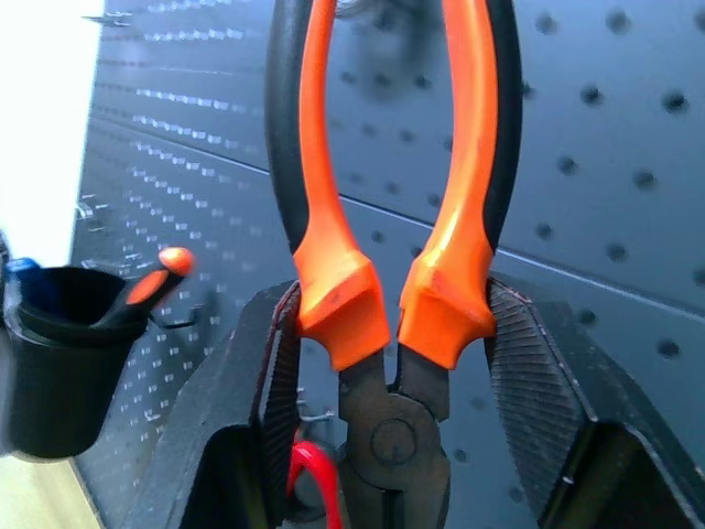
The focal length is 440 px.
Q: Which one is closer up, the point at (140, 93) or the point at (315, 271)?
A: I'd say the point at (315, 271).
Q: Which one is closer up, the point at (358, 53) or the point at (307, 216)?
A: I'd say the point at (307, 216).
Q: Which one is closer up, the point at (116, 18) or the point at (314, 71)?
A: I'd say the point at (314, 71).
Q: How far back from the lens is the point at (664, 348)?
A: About 13.8cm.
